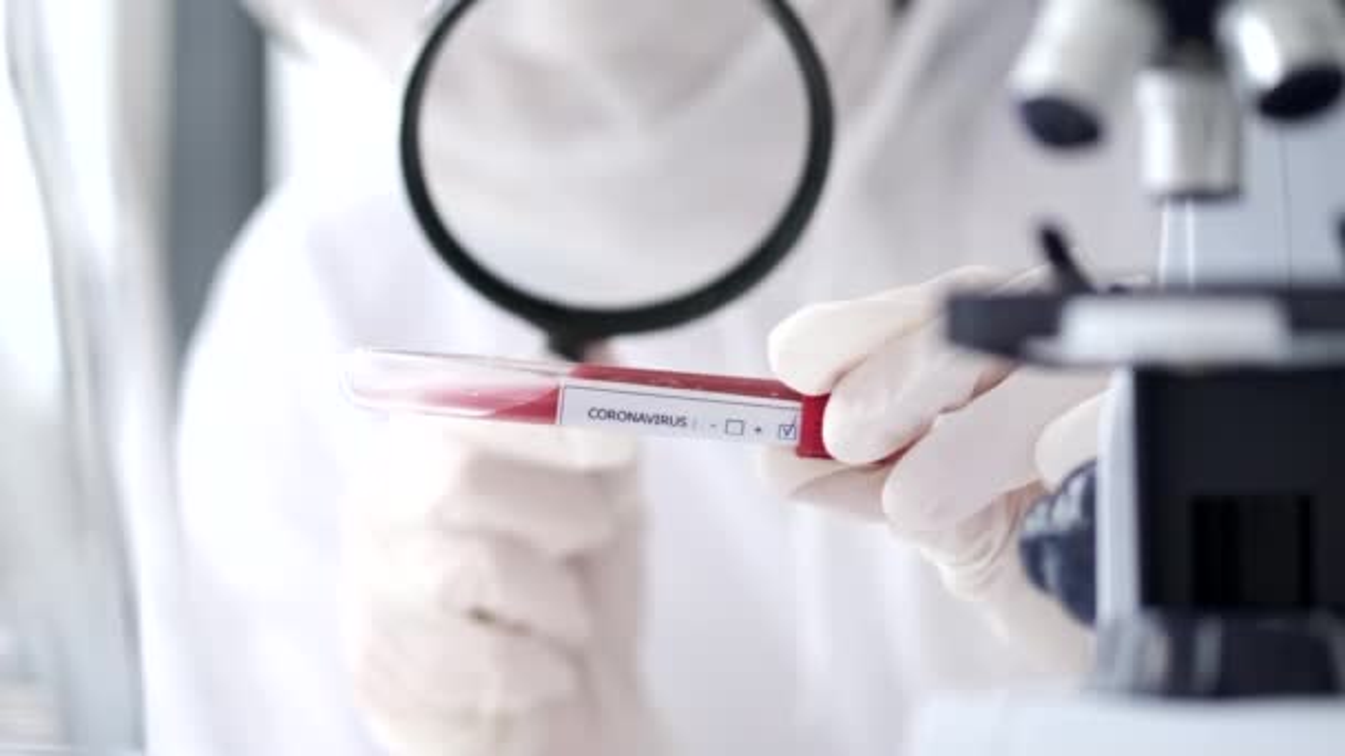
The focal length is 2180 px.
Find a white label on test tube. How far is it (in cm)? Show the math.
Location: (678, 412)
Edge pixels: (560, 401), (797, 425)
Apparent span = sqrt((797 - 560)**2 + (425 - 401)**2) = 238 px
Physical span ~ 5.1 cm
Distance = focal length * physical span / apparent span = 2180 * 5.1 / 238 = 46.7 cm
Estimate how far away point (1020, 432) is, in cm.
52.5
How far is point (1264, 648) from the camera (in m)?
0.38
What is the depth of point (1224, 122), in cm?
37.3
